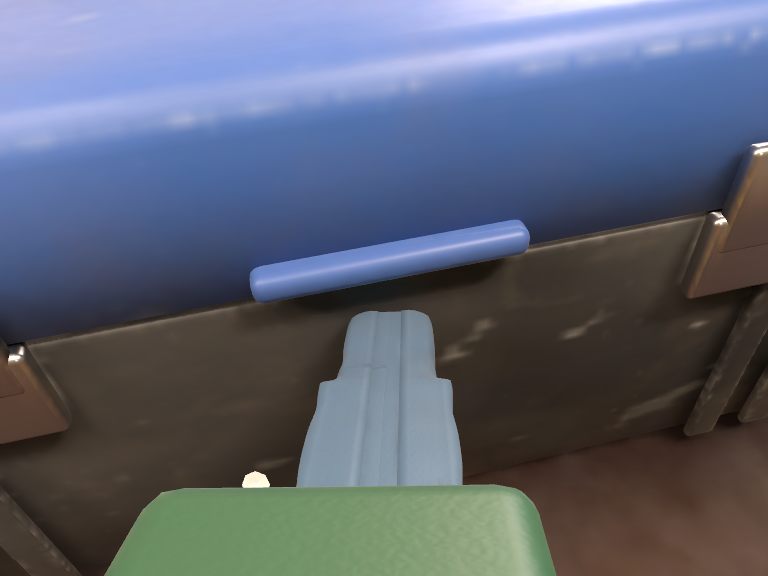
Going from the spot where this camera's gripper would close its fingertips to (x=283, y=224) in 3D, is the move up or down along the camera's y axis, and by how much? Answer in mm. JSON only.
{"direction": "up", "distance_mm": 28}

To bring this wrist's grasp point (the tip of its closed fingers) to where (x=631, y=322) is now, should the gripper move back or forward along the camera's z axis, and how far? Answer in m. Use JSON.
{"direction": "forward", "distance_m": 0.031}

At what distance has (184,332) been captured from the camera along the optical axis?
15.6cm

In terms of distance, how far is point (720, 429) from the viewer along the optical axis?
26.3 cm

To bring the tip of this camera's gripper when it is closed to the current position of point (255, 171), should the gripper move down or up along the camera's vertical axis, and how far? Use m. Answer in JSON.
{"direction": "up", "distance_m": 0.039}

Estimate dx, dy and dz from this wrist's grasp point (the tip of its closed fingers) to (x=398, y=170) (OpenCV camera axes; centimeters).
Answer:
(0.1, -4.0, -2.8)

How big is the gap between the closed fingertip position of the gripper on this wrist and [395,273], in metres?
0.025

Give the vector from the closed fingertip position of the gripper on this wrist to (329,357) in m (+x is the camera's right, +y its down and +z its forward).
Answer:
(-0.017, 0.006, 0.008)

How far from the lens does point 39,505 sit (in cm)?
19.4

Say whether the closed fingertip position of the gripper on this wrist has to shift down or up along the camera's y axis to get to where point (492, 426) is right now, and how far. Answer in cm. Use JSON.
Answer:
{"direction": "down", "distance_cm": 3.6}

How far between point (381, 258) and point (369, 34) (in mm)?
50

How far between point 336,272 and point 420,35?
0.056m

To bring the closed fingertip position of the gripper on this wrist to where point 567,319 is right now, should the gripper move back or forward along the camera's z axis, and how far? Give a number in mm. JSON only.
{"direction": "forward", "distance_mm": 22}

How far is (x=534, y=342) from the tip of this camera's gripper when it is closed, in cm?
5.3

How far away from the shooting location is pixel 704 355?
0.739 feet

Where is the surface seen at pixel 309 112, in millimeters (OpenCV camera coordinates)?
(-15, -36, 128)

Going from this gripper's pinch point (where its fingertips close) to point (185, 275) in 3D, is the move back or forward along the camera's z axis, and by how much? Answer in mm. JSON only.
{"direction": "back", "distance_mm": 23}

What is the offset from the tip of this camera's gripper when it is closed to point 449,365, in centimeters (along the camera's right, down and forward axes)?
(1.8, 1.0, 2.5)

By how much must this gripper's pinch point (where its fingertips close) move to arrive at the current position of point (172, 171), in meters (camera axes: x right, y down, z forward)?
(-0.046, -0.038, -0.040)

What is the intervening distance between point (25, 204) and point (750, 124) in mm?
168
